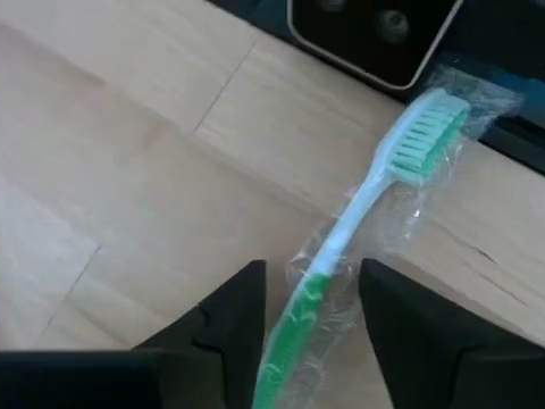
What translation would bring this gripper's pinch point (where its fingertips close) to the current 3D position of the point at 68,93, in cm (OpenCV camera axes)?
(-7.2, -5.3, 0.0)

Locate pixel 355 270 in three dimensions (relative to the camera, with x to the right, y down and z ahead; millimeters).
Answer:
(22, 17, 96)

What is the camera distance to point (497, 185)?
0.317 ft

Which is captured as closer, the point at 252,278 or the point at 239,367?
the point at 239,367

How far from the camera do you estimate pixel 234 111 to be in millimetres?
105

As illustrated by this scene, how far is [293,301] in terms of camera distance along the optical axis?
0.09 metres

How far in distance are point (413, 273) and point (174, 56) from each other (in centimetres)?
9.1

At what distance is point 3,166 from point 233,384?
94 millimetres

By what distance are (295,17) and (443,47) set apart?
41 millimetres

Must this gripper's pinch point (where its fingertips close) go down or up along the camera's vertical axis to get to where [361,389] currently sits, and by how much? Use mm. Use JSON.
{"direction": "down", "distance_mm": 27}

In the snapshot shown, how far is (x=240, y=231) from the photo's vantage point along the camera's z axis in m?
0.10

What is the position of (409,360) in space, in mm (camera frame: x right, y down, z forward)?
(28, 32, 74)

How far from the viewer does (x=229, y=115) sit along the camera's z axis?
105 mm

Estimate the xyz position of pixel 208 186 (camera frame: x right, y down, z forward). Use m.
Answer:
(-0.018, -0.005, 0.103)

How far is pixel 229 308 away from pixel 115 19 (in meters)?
0.09

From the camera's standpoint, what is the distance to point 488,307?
9.3 cm

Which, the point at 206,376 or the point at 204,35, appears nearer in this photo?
the point at 206,376

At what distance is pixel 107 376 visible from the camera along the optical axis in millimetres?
36

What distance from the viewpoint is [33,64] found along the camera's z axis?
0.366 feet

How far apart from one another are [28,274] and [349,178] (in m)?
0.09

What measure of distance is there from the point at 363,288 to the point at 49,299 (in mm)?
86

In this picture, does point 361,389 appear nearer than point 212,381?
No

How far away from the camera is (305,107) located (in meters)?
0.10

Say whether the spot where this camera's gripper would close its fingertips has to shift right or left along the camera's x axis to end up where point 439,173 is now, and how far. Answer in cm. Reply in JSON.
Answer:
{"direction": "right", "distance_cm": 3.4}

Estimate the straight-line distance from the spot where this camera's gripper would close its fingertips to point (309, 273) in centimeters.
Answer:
1.8
